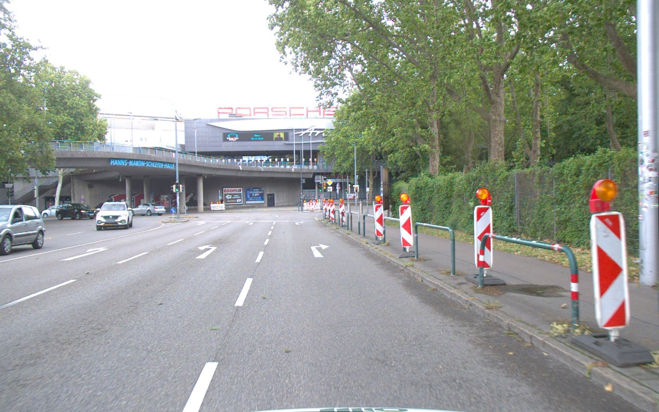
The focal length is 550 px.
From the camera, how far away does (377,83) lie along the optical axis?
35334mm

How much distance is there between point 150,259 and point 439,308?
966cm

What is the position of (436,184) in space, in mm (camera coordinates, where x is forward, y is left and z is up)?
(25556, -4663, 797)

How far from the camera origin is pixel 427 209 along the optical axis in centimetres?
2666

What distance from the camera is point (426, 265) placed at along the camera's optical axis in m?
11.9

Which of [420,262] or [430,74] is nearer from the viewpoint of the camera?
[420,262]

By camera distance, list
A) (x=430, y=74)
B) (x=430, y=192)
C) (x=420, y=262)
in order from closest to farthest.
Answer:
(x=420, y=262), (x=430, y=74), (x=430, y=192)

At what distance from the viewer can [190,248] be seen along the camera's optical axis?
18952mm

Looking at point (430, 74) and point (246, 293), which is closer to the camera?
point (246, 293)

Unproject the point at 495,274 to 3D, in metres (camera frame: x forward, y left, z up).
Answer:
(10.11, -2.93, -1.25)

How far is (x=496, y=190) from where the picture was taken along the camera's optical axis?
62.3 ft

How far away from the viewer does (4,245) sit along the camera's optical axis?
1768 cm

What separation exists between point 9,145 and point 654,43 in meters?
35.5

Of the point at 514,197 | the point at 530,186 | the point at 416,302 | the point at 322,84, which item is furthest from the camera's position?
the point at 322,84

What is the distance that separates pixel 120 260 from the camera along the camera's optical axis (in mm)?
14903

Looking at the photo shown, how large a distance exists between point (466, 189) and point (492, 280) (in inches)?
488

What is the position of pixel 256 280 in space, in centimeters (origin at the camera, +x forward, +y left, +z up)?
(1093, 155, -147)

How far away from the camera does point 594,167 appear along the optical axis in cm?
1272

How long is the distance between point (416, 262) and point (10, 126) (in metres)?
33.1

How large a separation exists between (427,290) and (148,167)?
59478 mm

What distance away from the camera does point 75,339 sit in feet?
20.6

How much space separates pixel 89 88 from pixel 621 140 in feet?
224
